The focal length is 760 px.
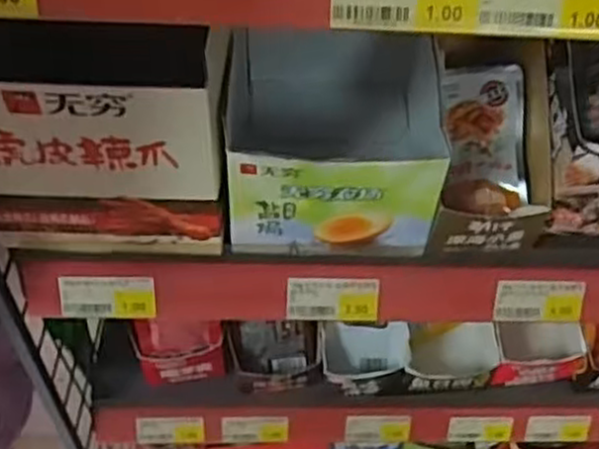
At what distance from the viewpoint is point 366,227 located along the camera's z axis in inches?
18.65

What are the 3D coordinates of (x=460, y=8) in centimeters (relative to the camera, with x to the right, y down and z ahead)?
(6.6, -8.9, 31.0)

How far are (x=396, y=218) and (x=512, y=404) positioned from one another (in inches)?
13.10

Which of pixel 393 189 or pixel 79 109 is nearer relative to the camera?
pixel 79 109

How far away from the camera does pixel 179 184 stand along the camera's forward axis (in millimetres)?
439

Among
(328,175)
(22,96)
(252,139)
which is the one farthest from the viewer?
(252,139)

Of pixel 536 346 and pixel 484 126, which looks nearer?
pixel 484 126

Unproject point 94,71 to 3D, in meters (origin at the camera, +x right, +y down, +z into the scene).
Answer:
(-0.131, -0.098, 0.498)

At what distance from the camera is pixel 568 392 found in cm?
72.1

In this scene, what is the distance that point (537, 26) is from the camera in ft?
1.032

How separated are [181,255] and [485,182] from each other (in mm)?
205

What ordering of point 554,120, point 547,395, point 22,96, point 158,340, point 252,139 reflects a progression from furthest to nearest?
1. point 547,395
2. point 158,340
3. point 252,139
4. point 554,120
5. point 22,96

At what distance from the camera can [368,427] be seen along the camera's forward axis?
28.48 inches

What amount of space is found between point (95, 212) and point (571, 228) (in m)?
0.302

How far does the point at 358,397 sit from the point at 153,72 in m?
0.347

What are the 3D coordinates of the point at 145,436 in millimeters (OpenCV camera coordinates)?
(-142, 196, 714)

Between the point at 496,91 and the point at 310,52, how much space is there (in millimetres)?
138

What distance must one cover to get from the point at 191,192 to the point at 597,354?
42.5cm

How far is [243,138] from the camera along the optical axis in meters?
0.575

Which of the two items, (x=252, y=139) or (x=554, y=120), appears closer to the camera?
(x=554, y=120)

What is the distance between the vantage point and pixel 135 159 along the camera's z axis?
1.386ft

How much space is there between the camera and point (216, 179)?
439 millimetres

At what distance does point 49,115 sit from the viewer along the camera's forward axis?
39.7cm
